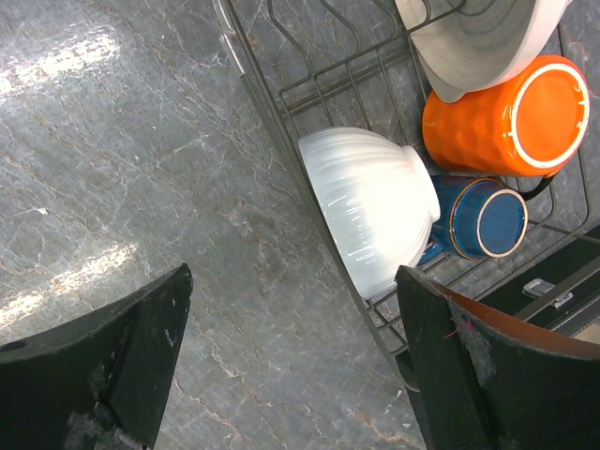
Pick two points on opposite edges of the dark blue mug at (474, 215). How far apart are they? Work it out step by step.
True span ≈ 6.0 cm
Edges: (472, 259), (476, 178)
Span in the image = √((476 − 472)² + (259 − 178)²) = 81 px
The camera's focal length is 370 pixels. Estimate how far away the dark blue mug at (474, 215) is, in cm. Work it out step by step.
Distance from the camera = focal length × true span ÷ span in the image = 370 × 6.0 ÷ 81 = 27.4 cm
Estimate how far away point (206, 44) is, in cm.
26.8
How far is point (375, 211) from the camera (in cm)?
20.1
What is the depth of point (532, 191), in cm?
30.1
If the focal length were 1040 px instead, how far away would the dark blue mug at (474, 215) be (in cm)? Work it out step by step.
Distance from the camera = focal length × true span ÷ span in the image = 1040 × 6.0 ÷ 81 = 77.0 cm
